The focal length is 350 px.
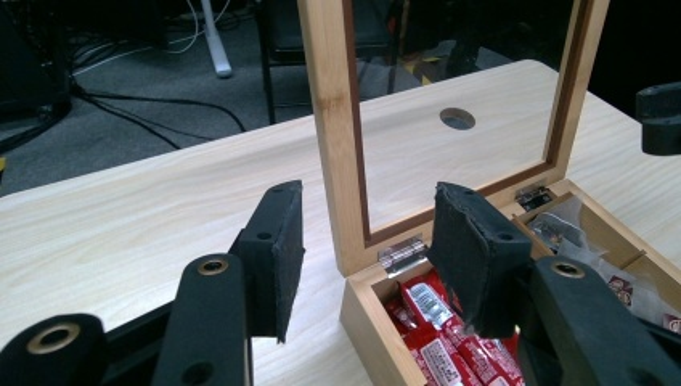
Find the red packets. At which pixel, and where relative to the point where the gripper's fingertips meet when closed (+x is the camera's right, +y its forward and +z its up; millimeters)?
[448, 344], offset (59, 107, -89)

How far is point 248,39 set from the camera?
1.875m

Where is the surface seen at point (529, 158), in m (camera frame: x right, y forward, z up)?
(0.161, 0.295, 0.030)

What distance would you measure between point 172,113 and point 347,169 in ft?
4.749

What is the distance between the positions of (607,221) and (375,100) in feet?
0.763

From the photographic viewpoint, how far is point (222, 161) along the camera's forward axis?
0.404 m

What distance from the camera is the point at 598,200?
40.1cm

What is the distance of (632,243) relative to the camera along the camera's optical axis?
272mm

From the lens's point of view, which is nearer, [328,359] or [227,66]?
[328,359]

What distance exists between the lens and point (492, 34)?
0.724 ft

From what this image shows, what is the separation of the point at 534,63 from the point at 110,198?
0.407 metres

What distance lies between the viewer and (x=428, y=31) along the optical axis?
0.196 m

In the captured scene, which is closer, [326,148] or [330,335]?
[326,148]

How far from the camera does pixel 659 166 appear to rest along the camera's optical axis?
44.6cm

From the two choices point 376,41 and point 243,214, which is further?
point 243,214

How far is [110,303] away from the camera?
290 mm

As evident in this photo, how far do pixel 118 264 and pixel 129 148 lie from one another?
3.793ft

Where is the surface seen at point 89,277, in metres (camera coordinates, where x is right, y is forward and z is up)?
(-0.220, 0.303, -0.074)
